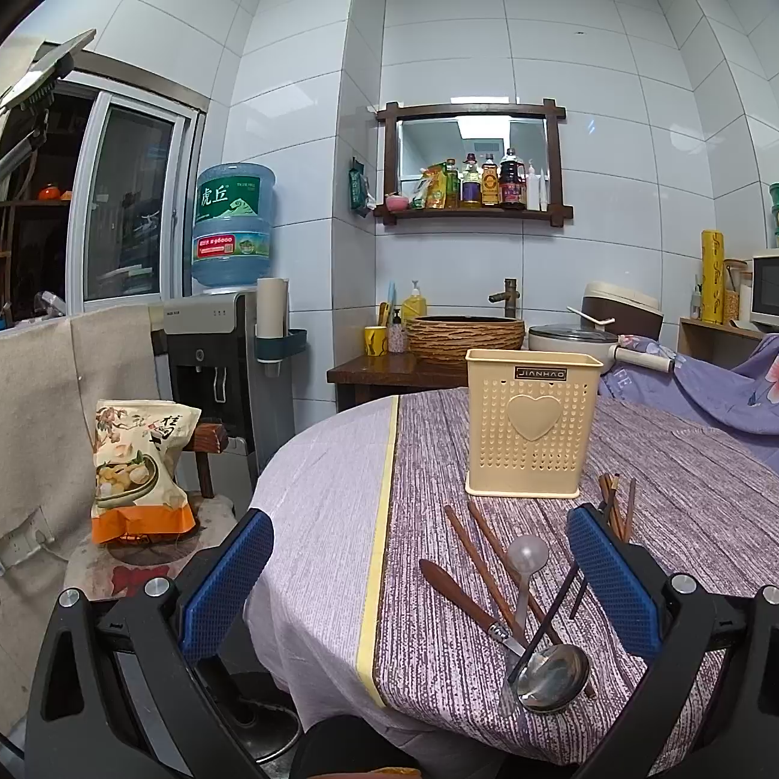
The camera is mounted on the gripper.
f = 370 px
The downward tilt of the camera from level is 14°.
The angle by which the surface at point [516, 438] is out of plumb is 5°.
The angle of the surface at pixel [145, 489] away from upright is 43°.
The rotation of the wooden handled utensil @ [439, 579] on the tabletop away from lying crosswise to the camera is 61°.
